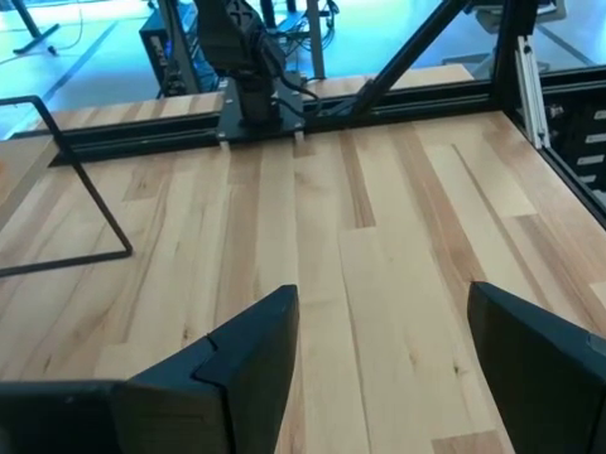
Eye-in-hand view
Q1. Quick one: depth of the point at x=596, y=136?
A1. 62.1 centimeters

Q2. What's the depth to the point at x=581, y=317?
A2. 32.7 centimeters

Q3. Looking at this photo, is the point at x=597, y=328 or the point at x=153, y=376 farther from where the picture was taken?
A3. the point at x=597, y=328

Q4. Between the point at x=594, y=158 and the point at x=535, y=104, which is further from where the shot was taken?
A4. the point at x=594, y=158

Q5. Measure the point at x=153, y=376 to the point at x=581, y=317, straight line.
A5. 37.6 centimeters

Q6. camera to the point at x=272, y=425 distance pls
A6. 8.2 centimeters

